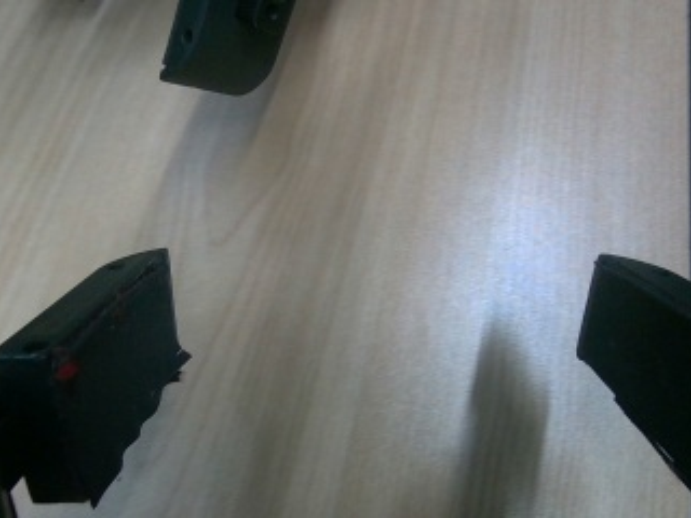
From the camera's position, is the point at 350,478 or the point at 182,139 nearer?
the point at 350,478

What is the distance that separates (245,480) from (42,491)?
0.183 feet

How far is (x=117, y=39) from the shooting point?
0.512 ft

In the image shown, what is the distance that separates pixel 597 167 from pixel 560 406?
0.07 meters

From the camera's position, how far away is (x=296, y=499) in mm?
110

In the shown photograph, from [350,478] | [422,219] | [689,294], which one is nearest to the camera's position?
[689,294]

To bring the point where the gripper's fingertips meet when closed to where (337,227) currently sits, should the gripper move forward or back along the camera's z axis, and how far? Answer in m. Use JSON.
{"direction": "forward", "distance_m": 0.019}

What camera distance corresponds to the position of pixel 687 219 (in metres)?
0.14

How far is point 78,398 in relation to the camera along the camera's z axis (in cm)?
6.2

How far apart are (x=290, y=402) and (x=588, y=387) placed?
0.07 meters

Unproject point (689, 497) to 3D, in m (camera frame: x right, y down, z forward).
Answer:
(0.081, 0.056, 0.111)

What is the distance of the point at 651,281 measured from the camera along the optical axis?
0.261 ft

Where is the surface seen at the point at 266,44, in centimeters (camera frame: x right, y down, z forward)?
(-1.9, -5.2, 11.2)

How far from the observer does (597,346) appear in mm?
91

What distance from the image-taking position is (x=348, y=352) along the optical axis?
121 millimetres

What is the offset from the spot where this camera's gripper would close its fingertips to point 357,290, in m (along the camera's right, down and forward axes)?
(-0.004, 0.001, 0.013)

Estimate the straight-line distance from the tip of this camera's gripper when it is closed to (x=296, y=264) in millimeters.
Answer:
26

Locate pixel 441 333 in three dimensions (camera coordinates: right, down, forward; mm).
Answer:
(25, 20, 123)

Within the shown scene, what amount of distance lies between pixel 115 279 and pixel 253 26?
0.214ft

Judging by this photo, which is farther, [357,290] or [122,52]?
[122,52]

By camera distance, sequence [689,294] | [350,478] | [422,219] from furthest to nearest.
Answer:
[422,219], [350,478], [689,294]

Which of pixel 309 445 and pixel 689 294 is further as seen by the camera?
pixel 309 445

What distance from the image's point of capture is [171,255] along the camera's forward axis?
130 mm

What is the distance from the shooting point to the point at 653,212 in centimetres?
13.5

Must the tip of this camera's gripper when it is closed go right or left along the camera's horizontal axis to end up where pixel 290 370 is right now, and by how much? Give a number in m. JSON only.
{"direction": "left", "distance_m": 0.021}

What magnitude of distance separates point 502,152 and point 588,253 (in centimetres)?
3.8

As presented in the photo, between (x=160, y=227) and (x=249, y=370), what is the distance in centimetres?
4.9
